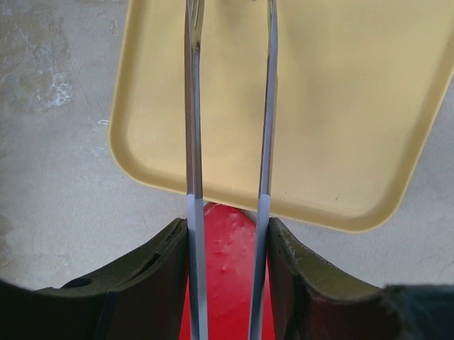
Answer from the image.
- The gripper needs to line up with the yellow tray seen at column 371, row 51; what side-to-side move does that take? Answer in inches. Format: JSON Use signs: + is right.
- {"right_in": 3.8}
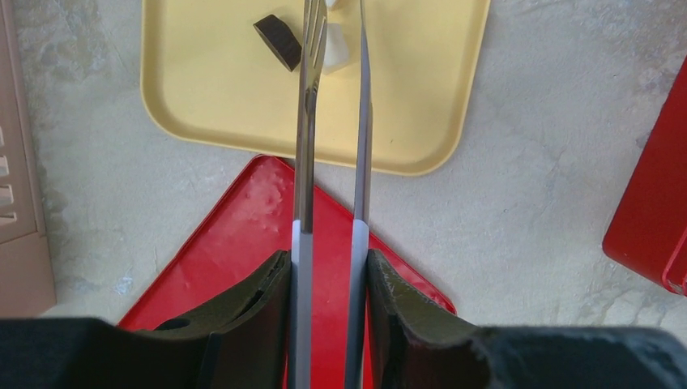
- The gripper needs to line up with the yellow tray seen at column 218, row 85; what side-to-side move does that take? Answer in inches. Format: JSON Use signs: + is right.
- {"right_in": -3.3}
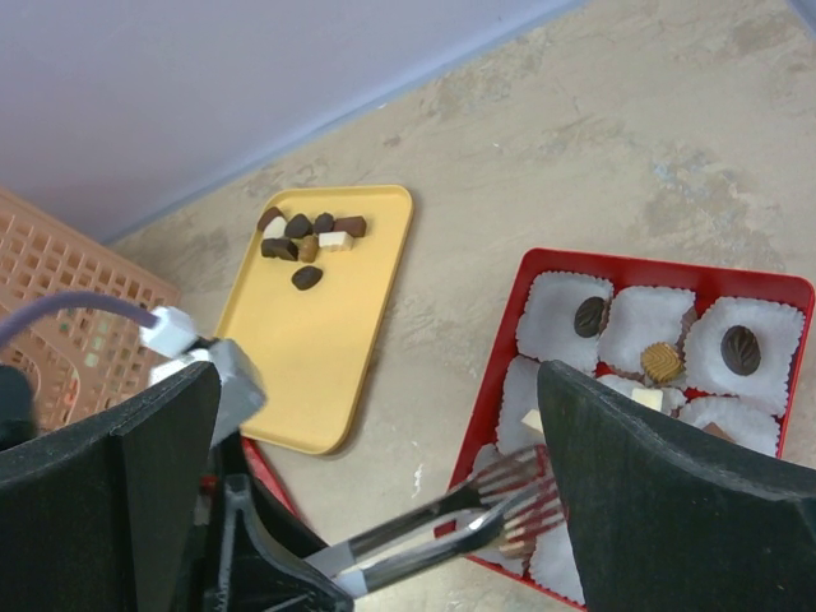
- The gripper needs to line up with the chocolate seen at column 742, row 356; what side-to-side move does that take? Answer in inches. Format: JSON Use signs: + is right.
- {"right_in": 10.3}
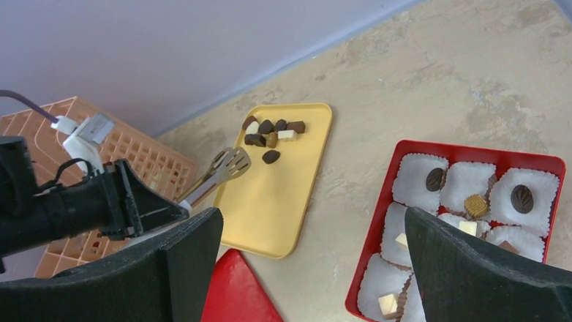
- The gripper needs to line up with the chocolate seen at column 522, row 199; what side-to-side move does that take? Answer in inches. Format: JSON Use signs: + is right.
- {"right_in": 10.3}
